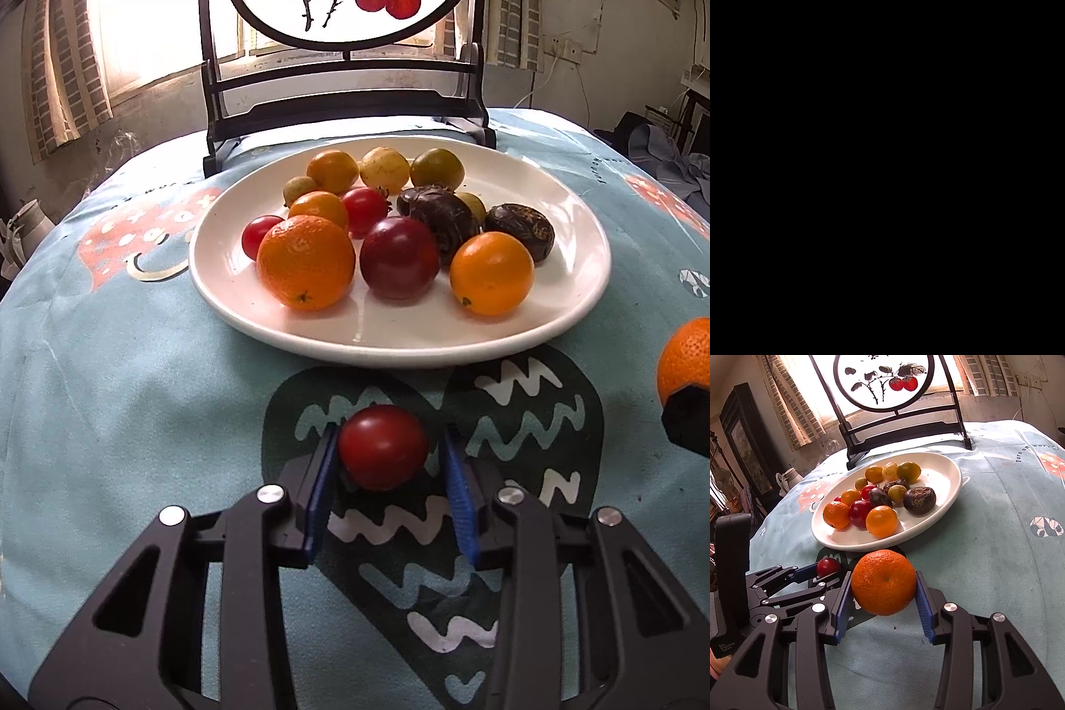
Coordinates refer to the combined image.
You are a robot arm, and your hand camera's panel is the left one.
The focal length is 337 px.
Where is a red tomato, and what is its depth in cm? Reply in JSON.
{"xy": [382, 446], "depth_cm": 10.2}
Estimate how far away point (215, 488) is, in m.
0.109
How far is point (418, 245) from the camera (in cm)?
14.6
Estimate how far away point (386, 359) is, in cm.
10.8
